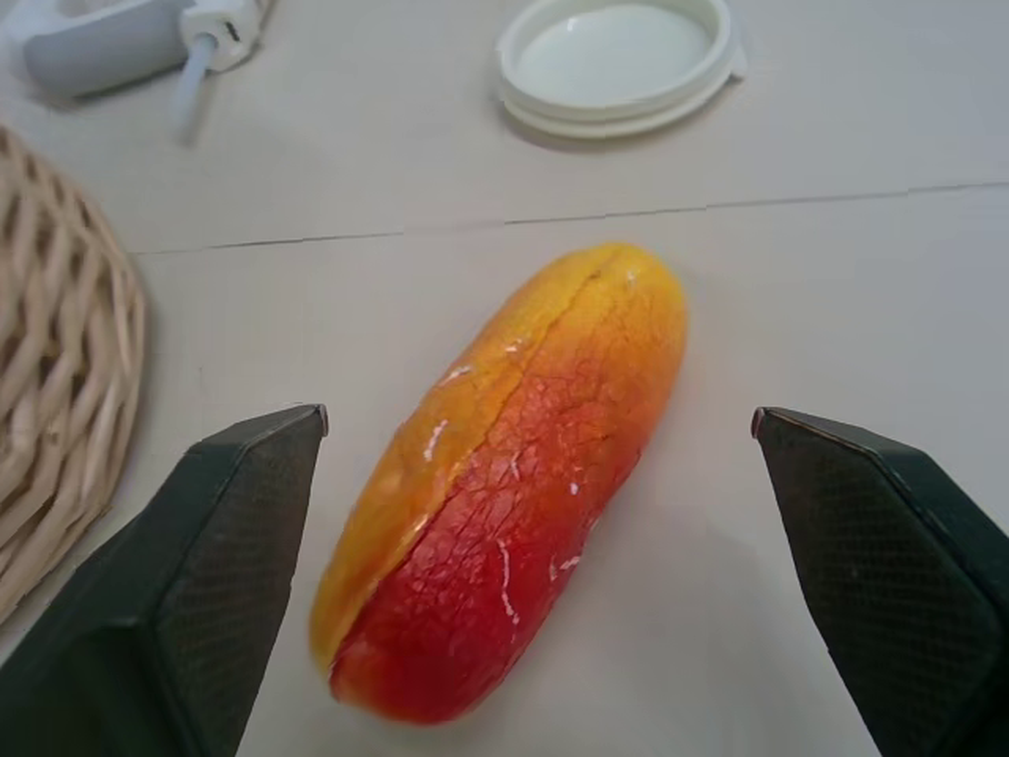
<question>Jaw opening for the mango near 514,472? I need it in centimeters.</question>
<answer>4.2</answer>
<question>Estimate the camera's range to the mango near 514,472. I need it in centimeters.</question>
<answer>11.1</answer>
<question>If you measured the mango near 514,472 with a tape, what would you get along its longest side? I need it in centimeters.</question>
<answer>10.8</answer>
